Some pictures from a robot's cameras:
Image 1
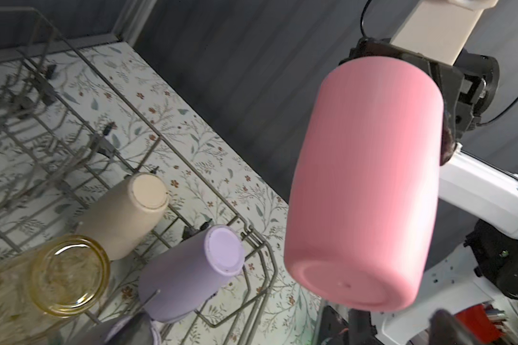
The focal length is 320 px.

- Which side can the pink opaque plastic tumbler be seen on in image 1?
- Right.
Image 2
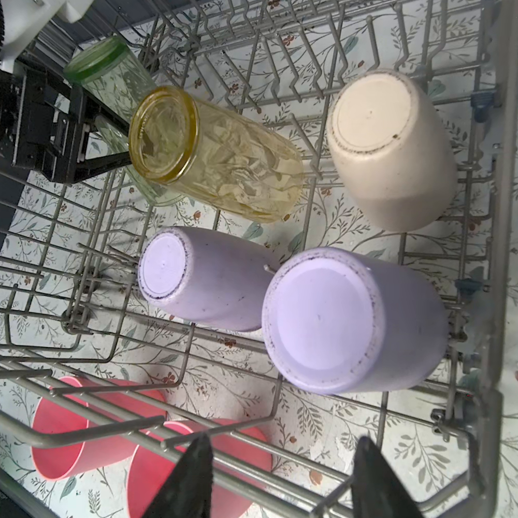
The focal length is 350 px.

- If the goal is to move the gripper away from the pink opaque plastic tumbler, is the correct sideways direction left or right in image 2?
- Right.
